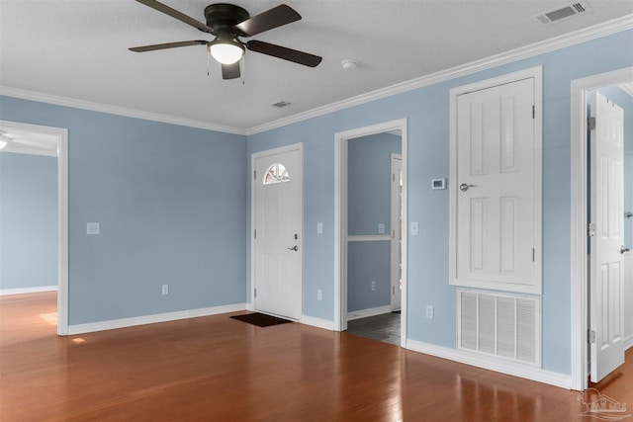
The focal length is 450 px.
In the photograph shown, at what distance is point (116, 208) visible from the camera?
17.1 ft

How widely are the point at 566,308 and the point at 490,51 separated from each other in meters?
2.04

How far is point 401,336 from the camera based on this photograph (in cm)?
438

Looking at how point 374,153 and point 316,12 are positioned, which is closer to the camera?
point 316,12

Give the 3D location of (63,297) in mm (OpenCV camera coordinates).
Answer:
(-2709, 933, 4773)

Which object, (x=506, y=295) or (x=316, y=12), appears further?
(x=506, y=295)

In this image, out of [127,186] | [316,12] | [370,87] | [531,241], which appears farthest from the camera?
[127,186]

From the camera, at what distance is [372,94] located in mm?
4613

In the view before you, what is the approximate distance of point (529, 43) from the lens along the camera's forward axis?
336cm

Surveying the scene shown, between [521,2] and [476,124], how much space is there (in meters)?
1.17

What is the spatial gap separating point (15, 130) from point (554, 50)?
5.08m

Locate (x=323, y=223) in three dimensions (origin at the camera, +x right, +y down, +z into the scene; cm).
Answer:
(9, 15, 520)

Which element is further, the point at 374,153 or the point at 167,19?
the point at 374,153

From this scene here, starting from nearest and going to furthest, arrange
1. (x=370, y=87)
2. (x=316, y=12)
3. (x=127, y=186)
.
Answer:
(x=316, y=12), (x=370, y=87), (x=127, y=186)

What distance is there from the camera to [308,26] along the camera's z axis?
305 cm

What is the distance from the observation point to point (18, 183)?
7.80 meters

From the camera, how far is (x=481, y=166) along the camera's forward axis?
3.72 meters

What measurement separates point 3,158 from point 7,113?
385 centimetres

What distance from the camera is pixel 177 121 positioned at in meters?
5.68

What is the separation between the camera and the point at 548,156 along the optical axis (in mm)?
3324

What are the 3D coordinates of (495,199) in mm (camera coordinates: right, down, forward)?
(1451, -96, 3619)

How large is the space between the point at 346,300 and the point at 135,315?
8.30ft

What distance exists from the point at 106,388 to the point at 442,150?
10.9ft
